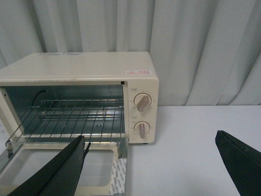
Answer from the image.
How much more must the gripper move forward for its fingers to be level with the knobs seen at x=141, y=102? 21.0 centimeters forward.
